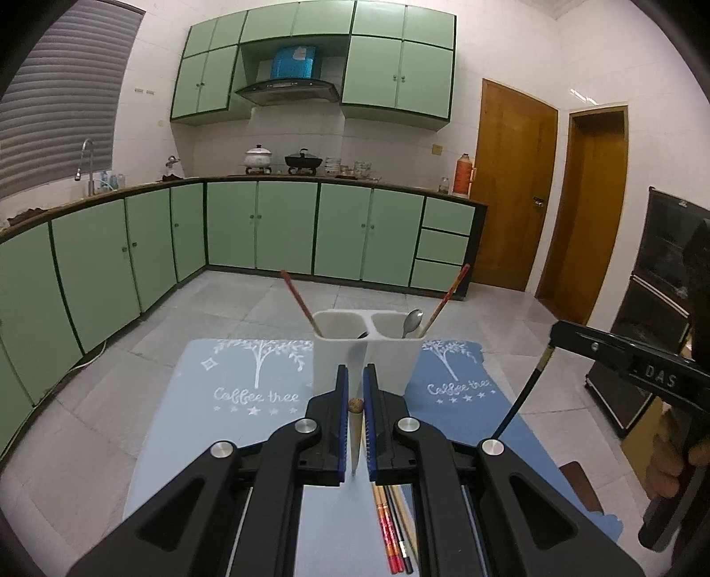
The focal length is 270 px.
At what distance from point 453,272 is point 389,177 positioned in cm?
98.6

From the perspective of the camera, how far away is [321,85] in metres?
1.479

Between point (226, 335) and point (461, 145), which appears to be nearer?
point (226, 335)

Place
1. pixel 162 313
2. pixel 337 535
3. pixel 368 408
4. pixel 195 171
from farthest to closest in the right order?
pixel 195 171, pixel 162 313, pixel 337 535, pixel 368 408

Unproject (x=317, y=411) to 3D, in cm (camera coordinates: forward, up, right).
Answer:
(9.1, -3.9, -1.4)

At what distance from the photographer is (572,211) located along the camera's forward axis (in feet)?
6.426

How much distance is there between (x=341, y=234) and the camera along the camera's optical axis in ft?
6.219

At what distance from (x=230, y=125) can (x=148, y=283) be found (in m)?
1.717

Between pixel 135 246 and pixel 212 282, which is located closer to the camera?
pixel 135 246

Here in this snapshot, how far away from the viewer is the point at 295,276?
2066mm

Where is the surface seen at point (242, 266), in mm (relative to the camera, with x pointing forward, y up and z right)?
(2061, 287, -907)

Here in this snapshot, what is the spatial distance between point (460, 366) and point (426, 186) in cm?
207.9

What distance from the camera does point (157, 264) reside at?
1.380 m

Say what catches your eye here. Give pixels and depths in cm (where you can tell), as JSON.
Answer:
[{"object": "light blue mat", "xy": [240, 400], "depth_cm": 36.1}, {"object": "light wooden chopstick", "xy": [356, 433]}, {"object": "red-tipped chopstick", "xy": [299, 302]}, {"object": "metal spoon", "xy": [412, 322], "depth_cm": 39.3}, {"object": "white two-compartment holder", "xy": [337, 355], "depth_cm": 33.7}]

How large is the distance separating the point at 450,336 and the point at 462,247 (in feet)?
2.296

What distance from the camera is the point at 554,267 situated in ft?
7.338

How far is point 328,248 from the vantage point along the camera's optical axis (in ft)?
6.387

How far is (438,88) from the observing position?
1433 millimetres
